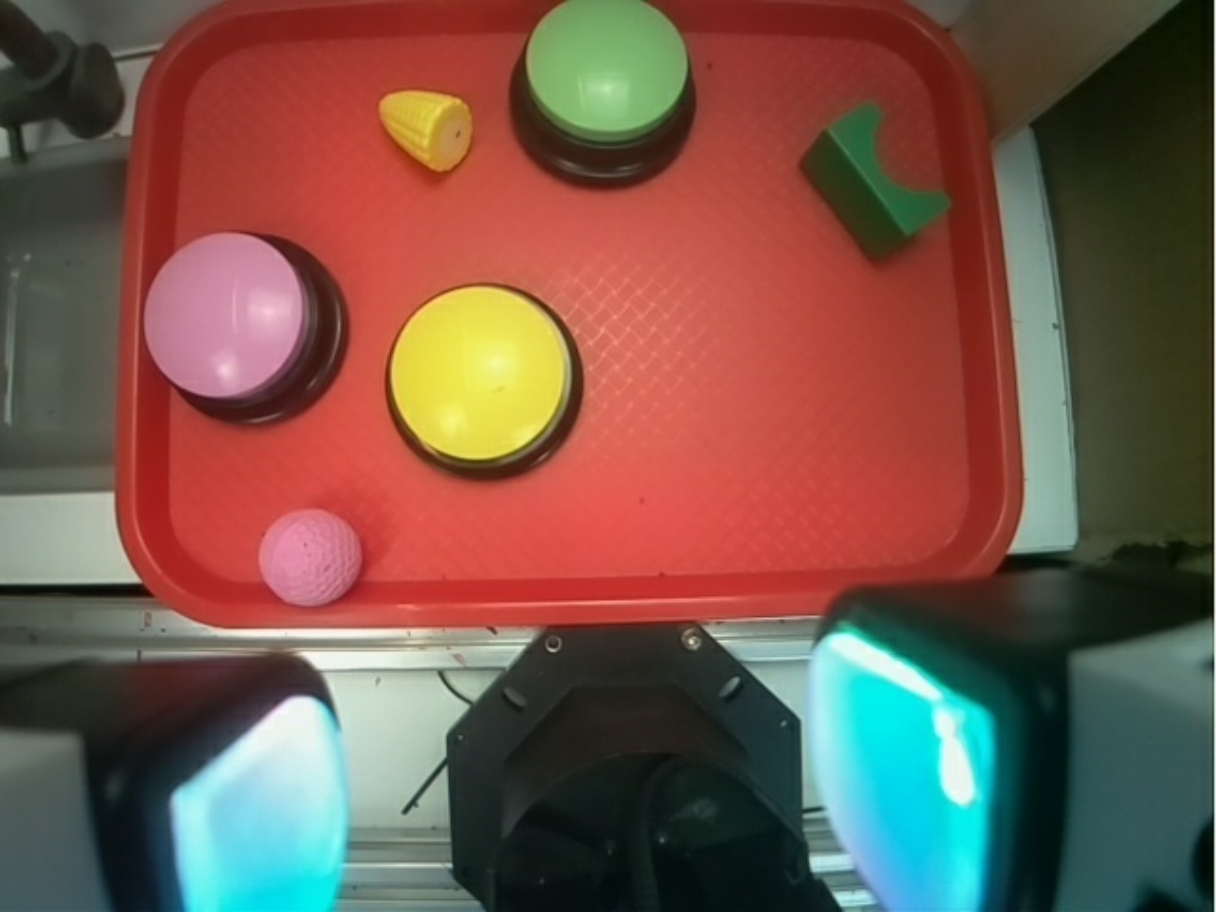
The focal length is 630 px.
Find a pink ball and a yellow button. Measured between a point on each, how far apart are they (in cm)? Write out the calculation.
Pink ball: pixel (310, 557), depth: about 24.9 cm
Yellow button: pixel (481, 375), depth: about 25.4 cm
Gap in the image plane: about 10.0 cm
Depth gap = 25.4 - 24.9 = 0.5 cm
Straight-line distance = sqrt(gap in the image plane^2 + depth gap^2) = sqrt(10.0^2 + 0.5^2) = 10.0 cm
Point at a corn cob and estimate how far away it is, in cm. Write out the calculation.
Pixel: (428, 130)
Edges: (386, 131), (472, 131)
Size in the image = 472 - 386 = 86 px
Actual size: about 3.9 cm
Distance from the camera = focal length * actual size / size in the image = 630 * 3.9 / 86 = 28.6 cm
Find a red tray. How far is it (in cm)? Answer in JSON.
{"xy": [762, 515], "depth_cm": 29.4}
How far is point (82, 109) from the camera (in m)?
0.284
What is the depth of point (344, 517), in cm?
28.6
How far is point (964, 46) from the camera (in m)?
0.300
